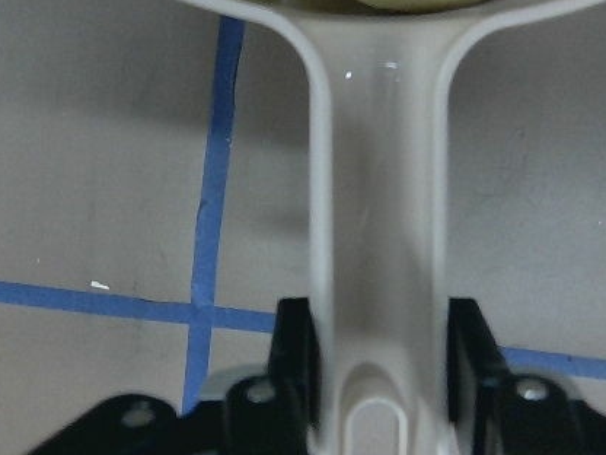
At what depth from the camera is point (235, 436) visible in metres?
0.097

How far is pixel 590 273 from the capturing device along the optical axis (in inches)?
11.63

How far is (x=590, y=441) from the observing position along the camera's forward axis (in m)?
0.106

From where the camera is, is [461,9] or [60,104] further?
[60,104]

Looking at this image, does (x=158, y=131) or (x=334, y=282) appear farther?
(x=158, y=131)

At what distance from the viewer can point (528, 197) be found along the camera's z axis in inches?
11.36

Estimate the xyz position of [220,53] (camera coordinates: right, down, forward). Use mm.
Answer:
(-34, -72, 276)

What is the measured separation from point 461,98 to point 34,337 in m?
0.210

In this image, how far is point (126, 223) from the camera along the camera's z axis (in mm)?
289

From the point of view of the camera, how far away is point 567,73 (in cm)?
27.9

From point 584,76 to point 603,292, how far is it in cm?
9.6

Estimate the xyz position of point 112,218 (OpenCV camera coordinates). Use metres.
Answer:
(-0.080, -0.004, 0.289)

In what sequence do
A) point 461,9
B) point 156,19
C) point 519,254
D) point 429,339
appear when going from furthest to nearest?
point 519,254, point 156,19, point 461,9, point 429,339

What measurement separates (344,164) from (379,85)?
0.065ft

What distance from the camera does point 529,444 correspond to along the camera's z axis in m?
0.094

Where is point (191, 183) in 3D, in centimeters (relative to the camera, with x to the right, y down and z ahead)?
(-4.7, -1.9, 28.6)

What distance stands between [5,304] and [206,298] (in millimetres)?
86

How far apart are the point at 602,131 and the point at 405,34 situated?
0.168 metres

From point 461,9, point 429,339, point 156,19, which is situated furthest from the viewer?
point 156,19

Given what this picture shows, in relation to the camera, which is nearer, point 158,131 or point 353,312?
point 353,312

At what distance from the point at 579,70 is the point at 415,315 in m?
0.182

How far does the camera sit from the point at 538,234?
29.2cm

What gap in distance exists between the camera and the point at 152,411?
4.10 inches
